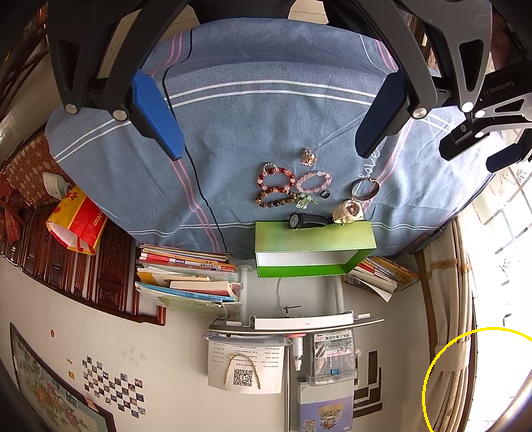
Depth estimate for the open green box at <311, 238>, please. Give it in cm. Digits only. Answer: 42.4
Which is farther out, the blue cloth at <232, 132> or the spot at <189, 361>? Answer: spot at <189, 361>
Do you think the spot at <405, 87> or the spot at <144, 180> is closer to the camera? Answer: spot at <405, 87>
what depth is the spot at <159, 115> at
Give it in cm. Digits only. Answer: 7.5
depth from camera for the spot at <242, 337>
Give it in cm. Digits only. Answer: 44.7
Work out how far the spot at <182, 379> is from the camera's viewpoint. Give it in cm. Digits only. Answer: 54.3
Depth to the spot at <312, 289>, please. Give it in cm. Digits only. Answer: 74.6
